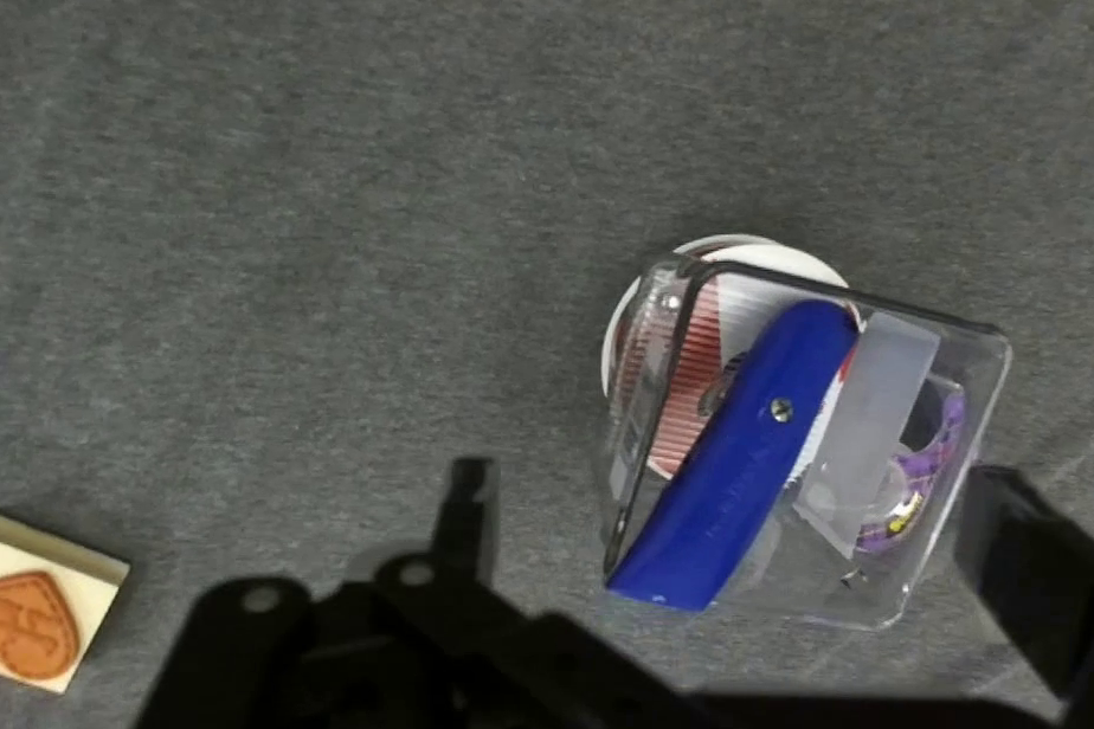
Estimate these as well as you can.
From the heart stamp at pixel (21, 617) to the blue utility knife at pixel (735, 458) it is two hundred fifty-seven millimetres.
From the camera's viewpoint, the farther of the blue utility knife and the heart stamp is the heart stamp.
The physical width of the blue utility knife comes out to thirty-one millimetres.
The length of the blue utility knife is about one hundred eight millimetres.
